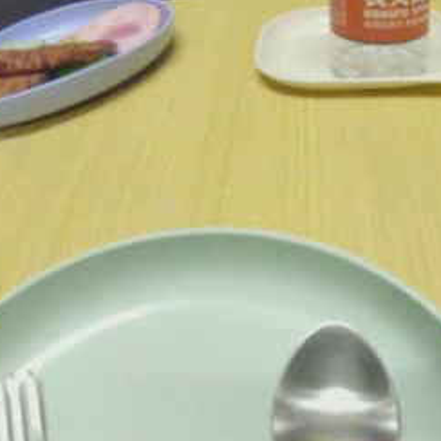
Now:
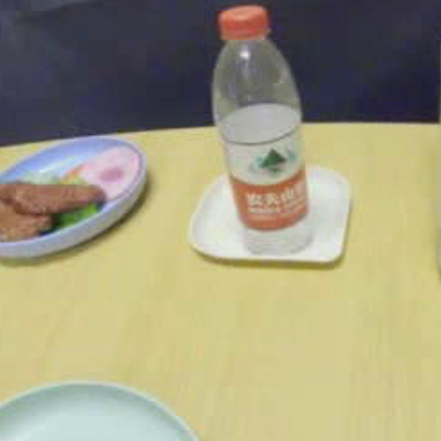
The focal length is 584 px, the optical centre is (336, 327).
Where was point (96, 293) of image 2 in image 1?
[131, 146]
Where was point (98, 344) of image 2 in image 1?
[152, 201]
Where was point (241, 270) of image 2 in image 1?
[339, 100]
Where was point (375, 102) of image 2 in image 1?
out of view
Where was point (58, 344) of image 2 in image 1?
[84, 211]
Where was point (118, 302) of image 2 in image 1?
[170, 150]
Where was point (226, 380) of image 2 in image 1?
[391, 223]
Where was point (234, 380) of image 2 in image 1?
[403, 222]
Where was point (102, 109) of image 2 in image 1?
out of view
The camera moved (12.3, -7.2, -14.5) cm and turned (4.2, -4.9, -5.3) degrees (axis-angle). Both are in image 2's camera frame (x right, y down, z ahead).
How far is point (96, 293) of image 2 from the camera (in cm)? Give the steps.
In image 1: (131, 146)
Lens distortion: too large to triangulate
Depth ≈ 46.2 cm
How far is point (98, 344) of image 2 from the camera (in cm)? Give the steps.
In image 1: (152, 201)
Lens distortion: too large to triangulate
Depth ≈ 42.1 cm
